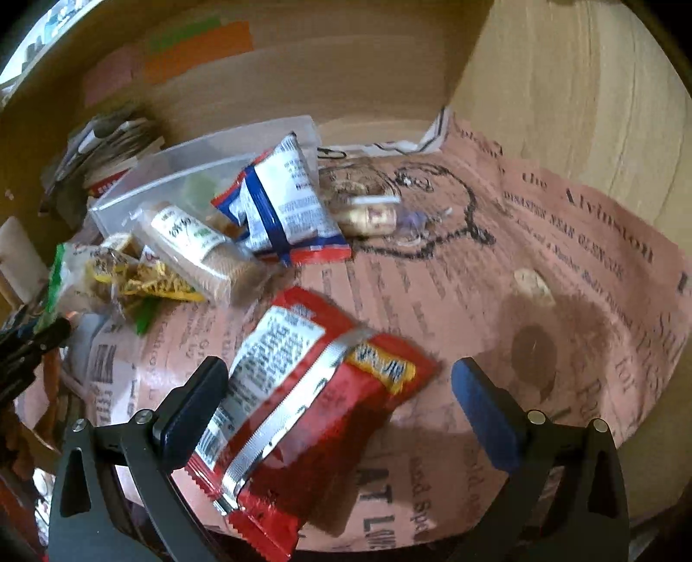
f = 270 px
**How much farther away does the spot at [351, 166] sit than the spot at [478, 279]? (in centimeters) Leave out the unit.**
16.5

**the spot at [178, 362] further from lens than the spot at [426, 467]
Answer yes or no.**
Yes

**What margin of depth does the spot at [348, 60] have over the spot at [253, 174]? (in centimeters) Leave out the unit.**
13.3

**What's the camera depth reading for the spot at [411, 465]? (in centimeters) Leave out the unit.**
9.7

